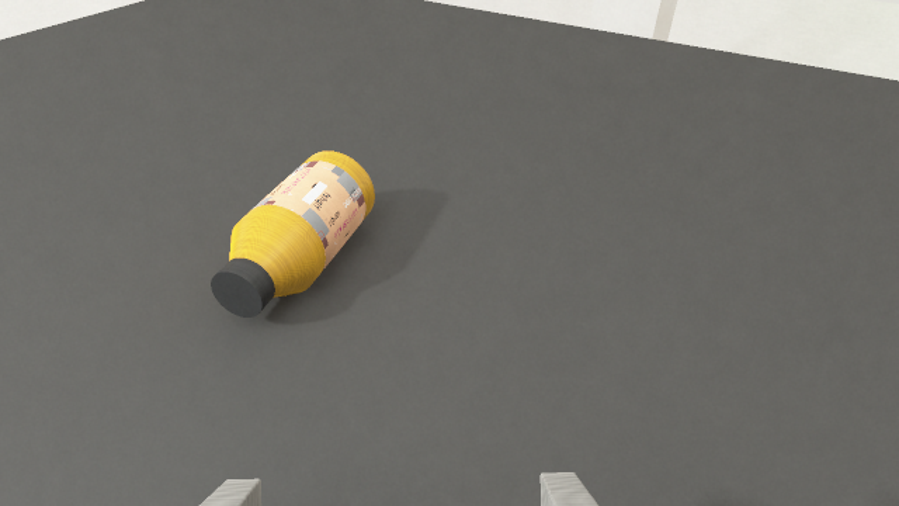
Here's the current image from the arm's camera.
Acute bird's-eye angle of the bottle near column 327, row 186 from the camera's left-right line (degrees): 72
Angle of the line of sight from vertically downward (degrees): 54
